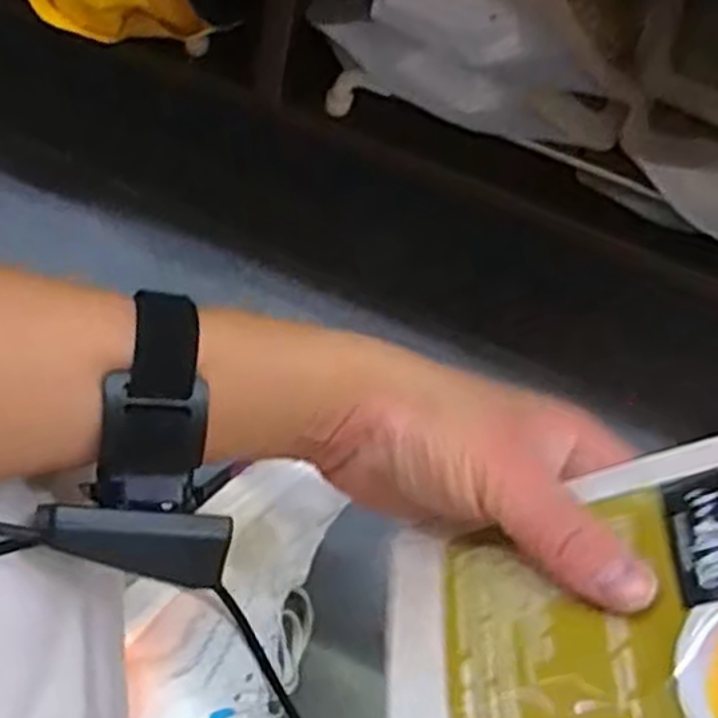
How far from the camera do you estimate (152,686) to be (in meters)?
0.44

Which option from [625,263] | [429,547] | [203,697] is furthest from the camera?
[625,263]

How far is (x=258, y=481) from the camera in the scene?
1.527 feet

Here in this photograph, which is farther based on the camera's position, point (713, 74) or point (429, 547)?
point (713, 74)

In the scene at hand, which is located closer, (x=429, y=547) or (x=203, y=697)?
(x=429, y=547)

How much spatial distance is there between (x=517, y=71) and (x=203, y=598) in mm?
302

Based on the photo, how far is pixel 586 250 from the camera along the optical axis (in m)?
0.57

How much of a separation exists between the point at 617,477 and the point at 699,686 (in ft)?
0.24

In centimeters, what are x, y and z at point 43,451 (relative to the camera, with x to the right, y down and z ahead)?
(-10.8, 3.2, 29.0)

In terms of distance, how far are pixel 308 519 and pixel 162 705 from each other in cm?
12.4

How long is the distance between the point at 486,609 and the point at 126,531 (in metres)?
0.13

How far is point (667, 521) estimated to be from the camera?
0.30 meters

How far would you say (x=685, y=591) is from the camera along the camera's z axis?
28.4 cm

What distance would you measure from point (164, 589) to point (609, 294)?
317mm

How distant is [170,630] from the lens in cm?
45.2

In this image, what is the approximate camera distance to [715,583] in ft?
0.92

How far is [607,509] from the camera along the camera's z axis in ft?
1.03

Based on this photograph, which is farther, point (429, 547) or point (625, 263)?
point (625, 263)

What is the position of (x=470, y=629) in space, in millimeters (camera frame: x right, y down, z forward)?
(36, 93, 309)

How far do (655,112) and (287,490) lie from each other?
0.25 metres

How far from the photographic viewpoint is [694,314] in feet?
1.86

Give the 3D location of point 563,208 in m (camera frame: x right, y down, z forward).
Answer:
(0.108, -0.079, 0.559)

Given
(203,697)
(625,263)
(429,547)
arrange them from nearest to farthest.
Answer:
(429,547) → (203,697) → (625,263)
